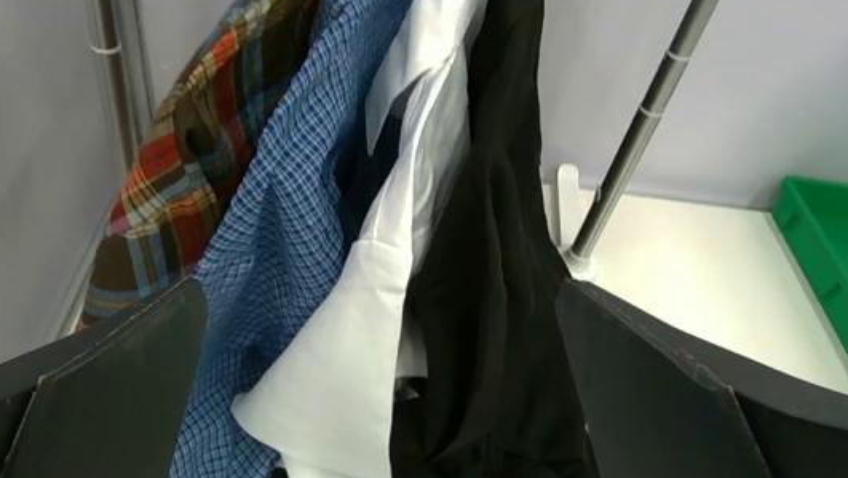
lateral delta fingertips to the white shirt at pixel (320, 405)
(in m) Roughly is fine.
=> Left: 0.05 m.
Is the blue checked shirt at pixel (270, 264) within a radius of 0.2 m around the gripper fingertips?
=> No.
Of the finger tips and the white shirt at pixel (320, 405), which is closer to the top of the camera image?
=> The finger tips.
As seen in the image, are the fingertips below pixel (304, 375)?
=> No.
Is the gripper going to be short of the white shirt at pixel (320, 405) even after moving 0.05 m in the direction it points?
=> Yes.
